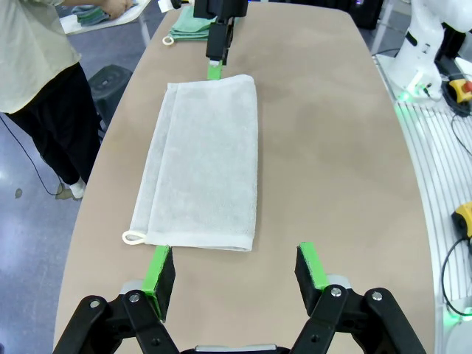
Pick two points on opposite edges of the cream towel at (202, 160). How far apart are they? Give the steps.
True size ≈ 19.1 cm
Endpoints: (146, 157), (258, 163)
Size in pixels = √((258 − 146)² + (163 − 157)²) = 112 px
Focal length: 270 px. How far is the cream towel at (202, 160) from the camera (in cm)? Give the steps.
Depth = focal length × true size ÷ size in pixels = 270 × 19.1 ÷ 112 = 46.0 cm
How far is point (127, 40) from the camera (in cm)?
211.2
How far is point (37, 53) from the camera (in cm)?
50.0
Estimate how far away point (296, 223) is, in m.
0.384
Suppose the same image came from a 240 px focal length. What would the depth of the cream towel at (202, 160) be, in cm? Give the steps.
Depth = focal length × true size ÷ size in pixels = 240 × 19.1 ÷ 112 = 40.9 cm
